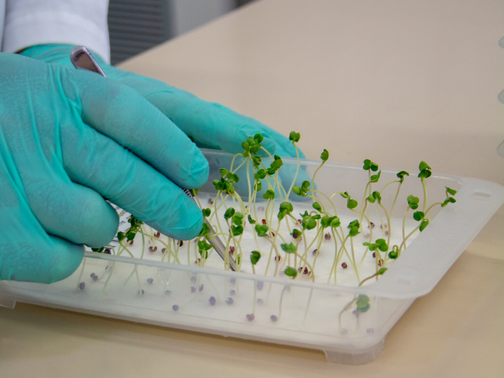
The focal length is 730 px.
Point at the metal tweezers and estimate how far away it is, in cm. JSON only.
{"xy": [93, 66], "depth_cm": 34.1}
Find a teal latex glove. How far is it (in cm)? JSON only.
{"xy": [181, 108], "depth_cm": 39.5}
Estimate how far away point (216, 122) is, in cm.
38.5
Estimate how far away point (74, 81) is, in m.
0.314
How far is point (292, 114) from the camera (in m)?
0.496
